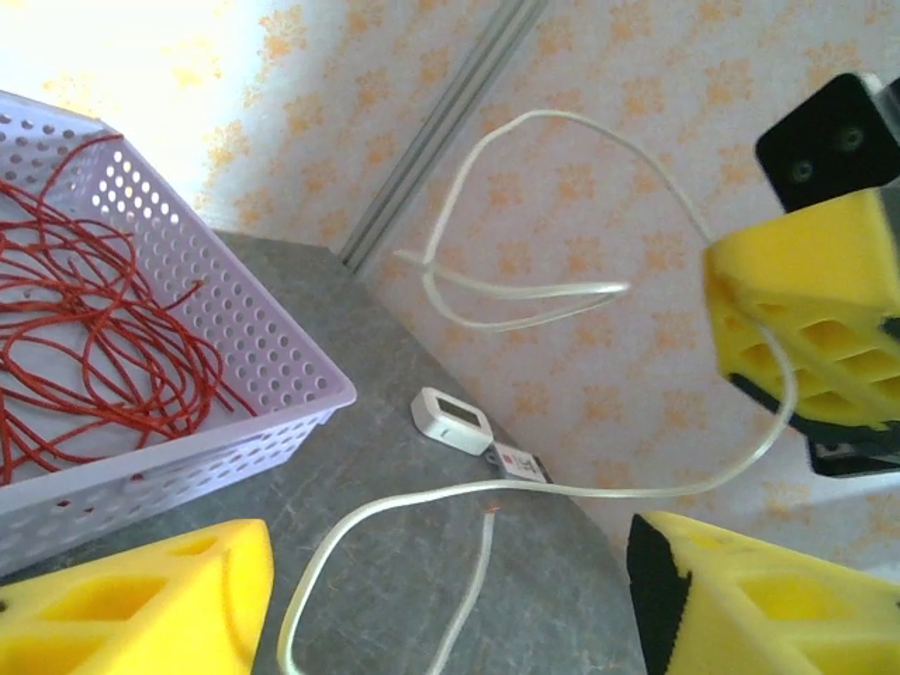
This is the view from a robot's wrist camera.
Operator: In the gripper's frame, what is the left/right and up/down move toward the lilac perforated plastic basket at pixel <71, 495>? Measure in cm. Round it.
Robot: Move 15 centimeters left and 8 centimeters down.
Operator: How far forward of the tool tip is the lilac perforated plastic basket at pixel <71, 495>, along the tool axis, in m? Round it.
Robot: Close to 0.10 meters.
